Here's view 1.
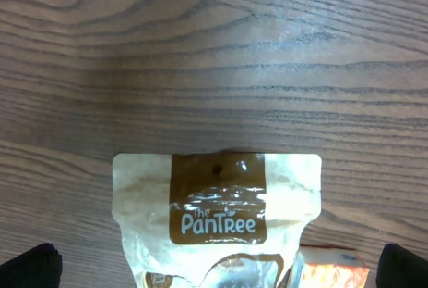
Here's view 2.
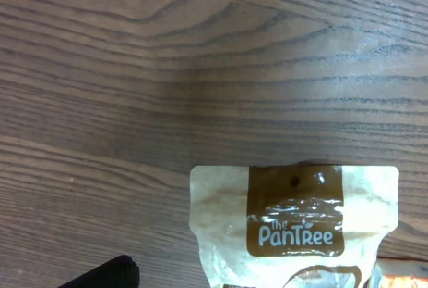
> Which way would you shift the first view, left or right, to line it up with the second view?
right
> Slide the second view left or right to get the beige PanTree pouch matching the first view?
left
